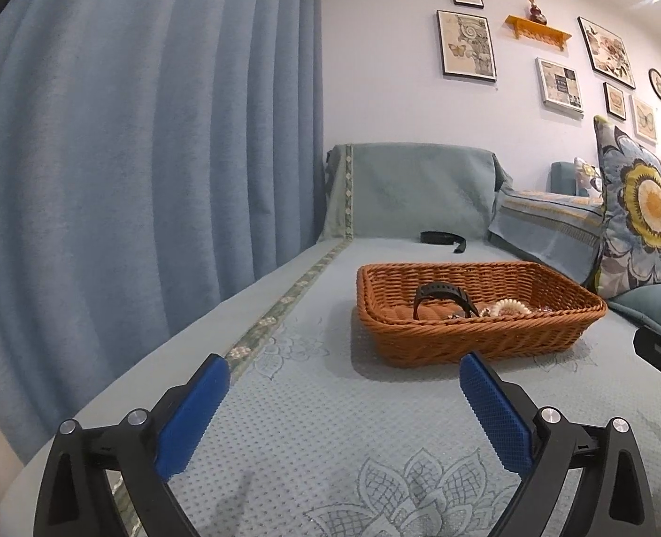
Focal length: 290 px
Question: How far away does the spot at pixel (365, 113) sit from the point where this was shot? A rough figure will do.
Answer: 133 centimetres, roughly.

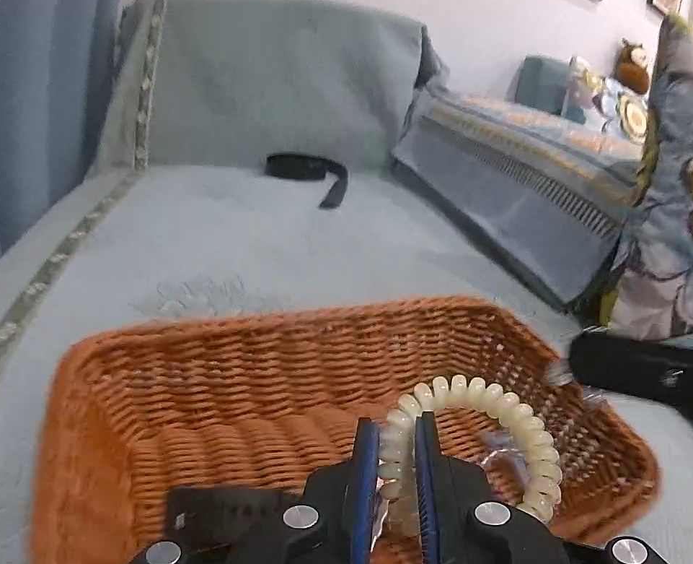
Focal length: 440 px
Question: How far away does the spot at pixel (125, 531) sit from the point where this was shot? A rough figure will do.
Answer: 17 centimetres, roughly.

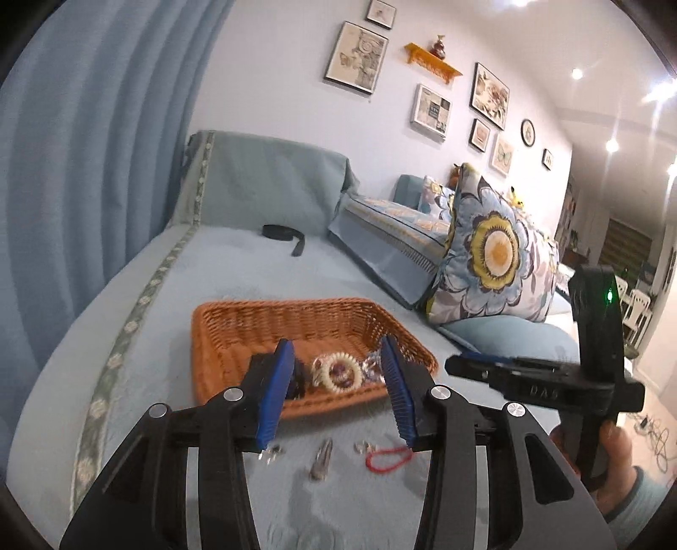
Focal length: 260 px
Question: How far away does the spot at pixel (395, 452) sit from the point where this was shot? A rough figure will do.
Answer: 24 centimetres, roughly.

